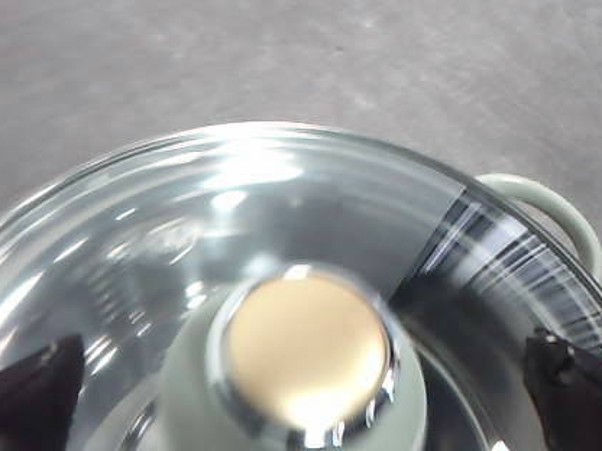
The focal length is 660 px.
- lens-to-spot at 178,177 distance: 0.257m.
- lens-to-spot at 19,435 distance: 0.106m.
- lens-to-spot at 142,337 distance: 0.280m.
